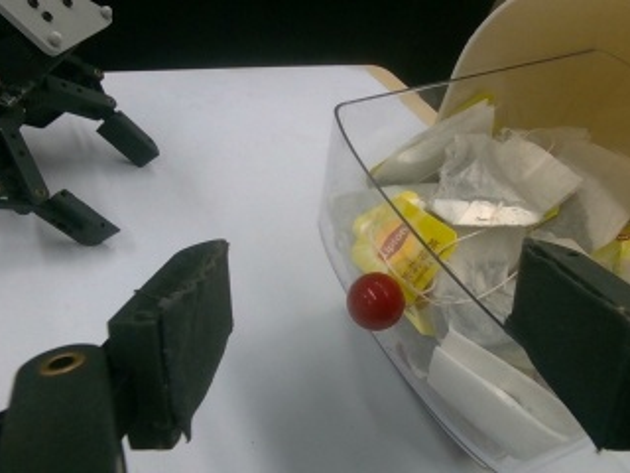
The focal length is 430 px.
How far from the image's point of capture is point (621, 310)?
0.067m

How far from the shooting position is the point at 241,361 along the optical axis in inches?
9.58

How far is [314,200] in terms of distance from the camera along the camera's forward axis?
1.154 feet

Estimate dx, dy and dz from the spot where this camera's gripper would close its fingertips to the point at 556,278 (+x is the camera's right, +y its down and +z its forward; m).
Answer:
(0.034, 0.002, -0.030)

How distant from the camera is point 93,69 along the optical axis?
301 mm

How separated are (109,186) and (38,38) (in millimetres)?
127

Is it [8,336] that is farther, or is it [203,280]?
[8,336]

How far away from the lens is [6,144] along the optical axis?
232 millimetres

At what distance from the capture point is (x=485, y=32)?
16.0cm

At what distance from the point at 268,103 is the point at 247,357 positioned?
282mm

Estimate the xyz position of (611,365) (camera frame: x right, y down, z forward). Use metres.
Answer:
(0.049, 0.021, 0.068)

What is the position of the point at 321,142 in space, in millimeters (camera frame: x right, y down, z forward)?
(7, -90, 413)

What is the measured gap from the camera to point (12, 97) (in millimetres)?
235

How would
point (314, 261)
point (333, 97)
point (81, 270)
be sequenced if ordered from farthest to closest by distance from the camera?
1. point (333, 97)
2. point (314, 261)
3. point (81, 270)

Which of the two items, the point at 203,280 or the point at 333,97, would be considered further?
the point at 333,97

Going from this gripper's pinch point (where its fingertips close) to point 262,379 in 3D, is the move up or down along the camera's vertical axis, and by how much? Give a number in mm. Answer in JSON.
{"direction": "down", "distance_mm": 73}

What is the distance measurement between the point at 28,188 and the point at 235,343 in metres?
0.139

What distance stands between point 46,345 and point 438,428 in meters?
0.216

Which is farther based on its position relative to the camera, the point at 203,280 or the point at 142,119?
the point at 142,119

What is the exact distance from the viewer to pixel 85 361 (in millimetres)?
63

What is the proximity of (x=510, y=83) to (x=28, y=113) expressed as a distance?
293 mm

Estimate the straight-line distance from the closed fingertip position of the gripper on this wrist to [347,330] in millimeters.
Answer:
169

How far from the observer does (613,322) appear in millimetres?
68

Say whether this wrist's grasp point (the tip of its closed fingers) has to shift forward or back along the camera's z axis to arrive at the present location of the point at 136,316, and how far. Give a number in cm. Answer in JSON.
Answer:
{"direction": "back", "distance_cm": 4.6}

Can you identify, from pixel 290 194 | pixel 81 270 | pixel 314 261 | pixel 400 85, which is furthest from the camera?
pixel 400 85

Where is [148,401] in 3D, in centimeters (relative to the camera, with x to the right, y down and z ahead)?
(-2.6, 2.6, 6.7)

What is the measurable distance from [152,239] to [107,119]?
0.097 m
